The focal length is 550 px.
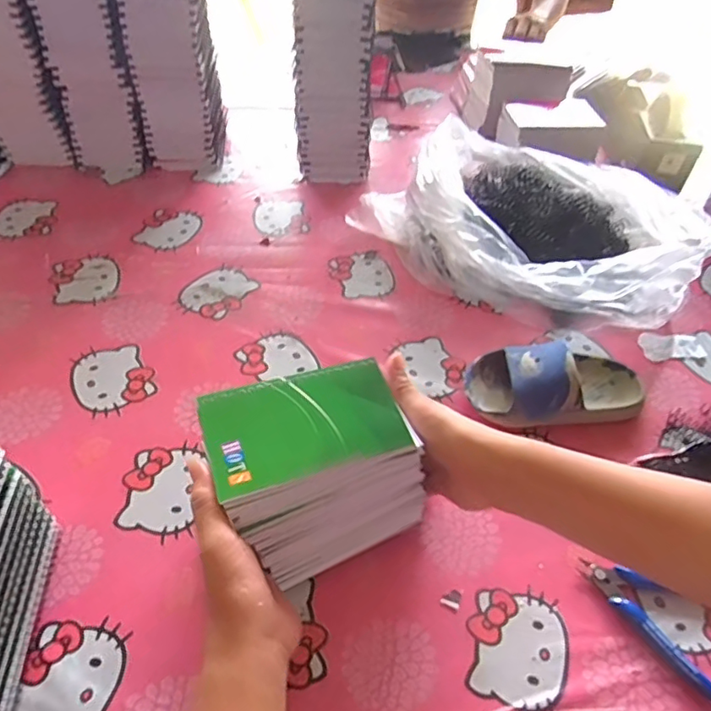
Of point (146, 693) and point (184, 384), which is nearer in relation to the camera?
point (146, 693)

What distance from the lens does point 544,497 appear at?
0.36 metres

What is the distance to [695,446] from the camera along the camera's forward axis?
527 mm

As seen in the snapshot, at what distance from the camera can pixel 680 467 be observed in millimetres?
514

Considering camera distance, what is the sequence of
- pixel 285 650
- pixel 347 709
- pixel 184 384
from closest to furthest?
pixel 285 650 → pixel 347 709 → pixel 184 384

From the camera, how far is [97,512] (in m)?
0.46

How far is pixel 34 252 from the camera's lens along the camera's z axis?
2.205 feet

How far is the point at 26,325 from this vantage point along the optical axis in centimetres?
59.9

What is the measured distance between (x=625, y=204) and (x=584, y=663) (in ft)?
1.75

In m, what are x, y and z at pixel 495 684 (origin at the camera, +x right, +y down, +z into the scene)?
(0.099, 0.232, 0.391)

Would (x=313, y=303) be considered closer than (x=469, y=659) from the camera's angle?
No

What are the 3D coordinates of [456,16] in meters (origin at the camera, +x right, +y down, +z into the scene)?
(0.248, -0.825, 1.339)

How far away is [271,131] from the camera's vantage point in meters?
0.94

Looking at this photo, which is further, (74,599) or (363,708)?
(74,599)

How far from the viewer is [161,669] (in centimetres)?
38.9

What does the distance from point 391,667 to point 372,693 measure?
22 mm

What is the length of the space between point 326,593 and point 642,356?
0.42 metres

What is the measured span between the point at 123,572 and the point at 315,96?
0.59 m

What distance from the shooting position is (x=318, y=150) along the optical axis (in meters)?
0.77

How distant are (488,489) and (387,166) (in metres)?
0.62

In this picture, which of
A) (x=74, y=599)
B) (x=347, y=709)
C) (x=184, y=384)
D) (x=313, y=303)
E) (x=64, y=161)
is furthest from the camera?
(x=64, y=161)

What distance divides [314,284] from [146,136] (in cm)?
34.5

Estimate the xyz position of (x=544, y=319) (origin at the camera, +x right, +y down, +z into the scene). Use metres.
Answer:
(0.215, -0.041, 0.623)
